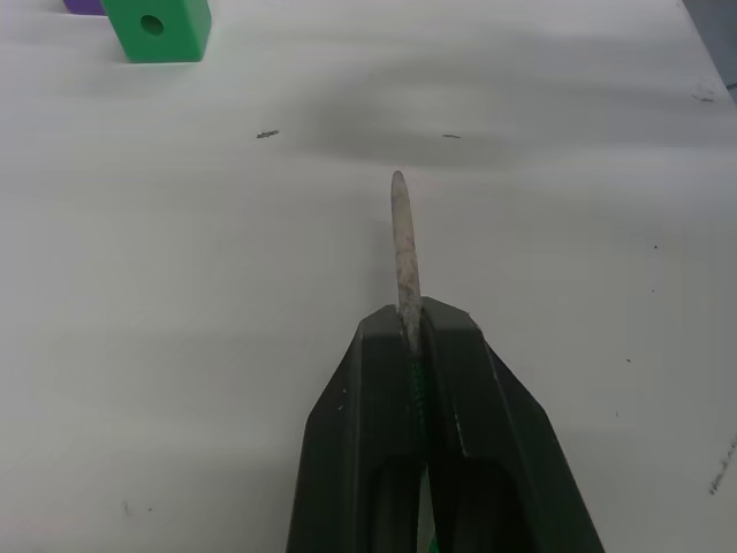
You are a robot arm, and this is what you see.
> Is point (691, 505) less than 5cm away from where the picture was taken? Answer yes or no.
no
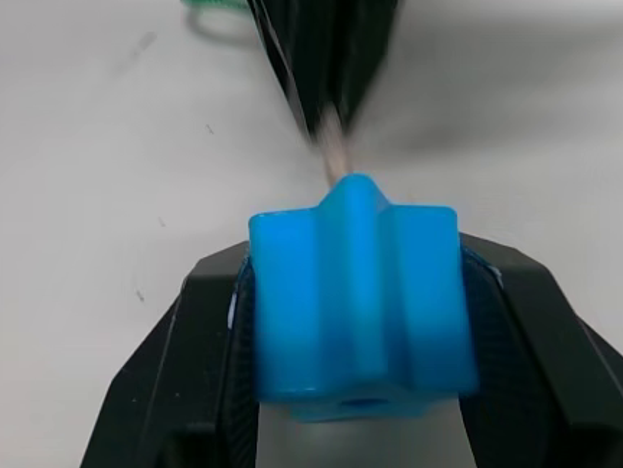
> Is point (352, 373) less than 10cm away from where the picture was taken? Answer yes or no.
yes
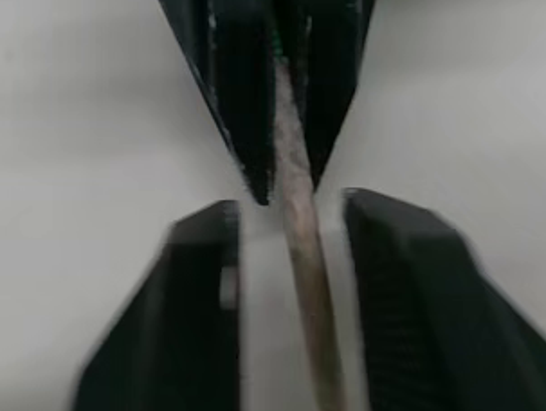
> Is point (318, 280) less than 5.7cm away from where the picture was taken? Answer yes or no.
no
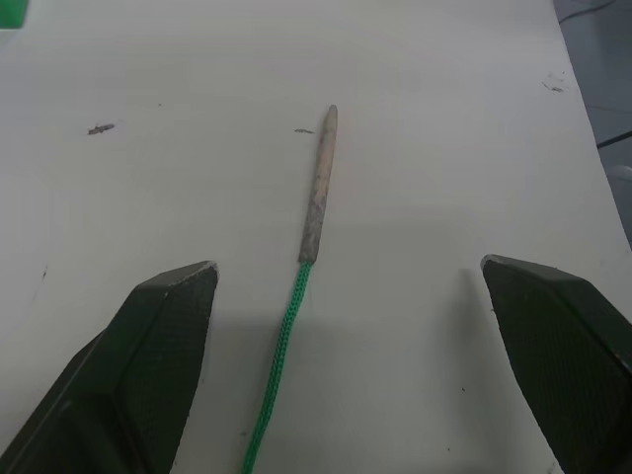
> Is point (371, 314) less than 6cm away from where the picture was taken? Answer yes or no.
no
